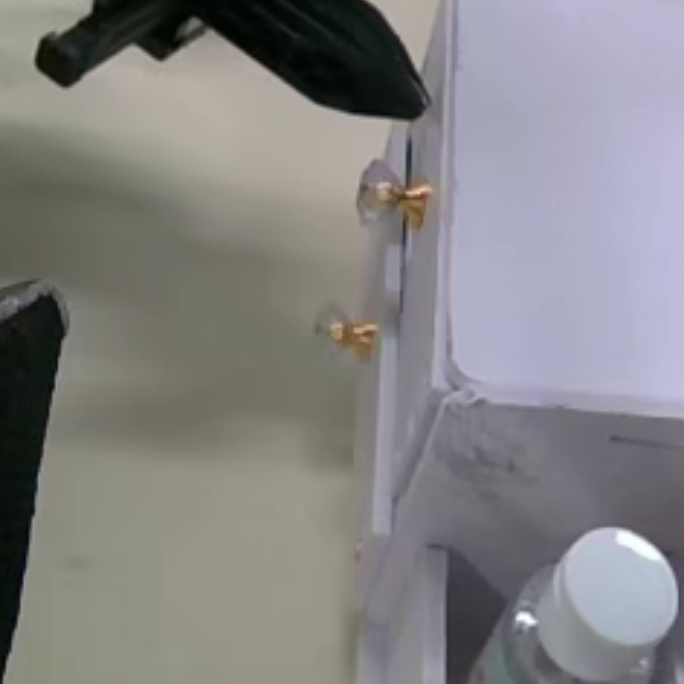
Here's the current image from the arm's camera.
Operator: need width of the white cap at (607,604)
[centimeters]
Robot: 2.1 centimetres
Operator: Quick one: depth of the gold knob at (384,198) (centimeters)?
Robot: 31.9 centimetres
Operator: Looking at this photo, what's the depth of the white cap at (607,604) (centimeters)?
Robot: 20.3 centimetres
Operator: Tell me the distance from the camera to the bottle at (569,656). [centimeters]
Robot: 20.8 centimetres
